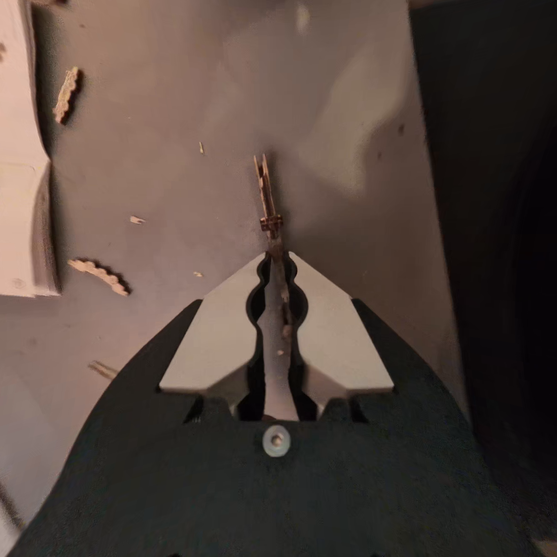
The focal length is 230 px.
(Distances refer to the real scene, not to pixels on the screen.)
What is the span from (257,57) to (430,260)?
6.43 inches

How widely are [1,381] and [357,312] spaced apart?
263 millimetres

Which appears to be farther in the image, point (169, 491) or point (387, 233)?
point (387, 233)

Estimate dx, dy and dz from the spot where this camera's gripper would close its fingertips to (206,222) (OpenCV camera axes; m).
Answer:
(-0.047, -0.021, 0.001)

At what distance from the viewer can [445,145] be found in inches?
5.62

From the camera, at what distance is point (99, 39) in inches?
5.33

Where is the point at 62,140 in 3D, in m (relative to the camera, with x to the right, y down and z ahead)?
(-0.134, -0.086, 0.145)

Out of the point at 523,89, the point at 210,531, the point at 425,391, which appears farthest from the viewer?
the point at 523,89

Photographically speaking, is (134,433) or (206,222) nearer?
(134,433)

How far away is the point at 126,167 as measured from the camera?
5.81 inches

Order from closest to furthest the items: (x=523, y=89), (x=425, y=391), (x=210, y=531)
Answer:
(x=210, y=531)
(x=425, y=391)
(x=523, y=89)

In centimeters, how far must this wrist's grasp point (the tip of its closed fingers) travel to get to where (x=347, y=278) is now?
4.9

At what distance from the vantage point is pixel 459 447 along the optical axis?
0.169ft

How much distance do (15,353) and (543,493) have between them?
418 millimetres

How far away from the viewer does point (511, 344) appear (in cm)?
16.2

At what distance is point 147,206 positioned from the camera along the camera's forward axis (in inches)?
5.98

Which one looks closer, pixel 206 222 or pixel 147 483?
pixel 147 483

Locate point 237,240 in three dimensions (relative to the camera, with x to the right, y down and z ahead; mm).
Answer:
(-27, -25, 155)

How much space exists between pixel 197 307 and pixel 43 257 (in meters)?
0.135

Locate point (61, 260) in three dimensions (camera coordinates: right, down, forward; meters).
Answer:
(-0.148, -0.012, 0.159)

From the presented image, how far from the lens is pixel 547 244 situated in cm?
14.1

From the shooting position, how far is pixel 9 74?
0.131 meters

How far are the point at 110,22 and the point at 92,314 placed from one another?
179mm

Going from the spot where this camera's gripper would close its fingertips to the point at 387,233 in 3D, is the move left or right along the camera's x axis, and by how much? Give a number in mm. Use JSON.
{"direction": "right", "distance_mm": 71}

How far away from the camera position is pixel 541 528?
192mm

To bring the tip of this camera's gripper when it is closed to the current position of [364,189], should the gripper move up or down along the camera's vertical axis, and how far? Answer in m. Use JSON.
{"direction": "up", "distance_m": 0.041}

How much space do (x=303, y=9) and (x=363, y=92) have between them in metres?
0.056
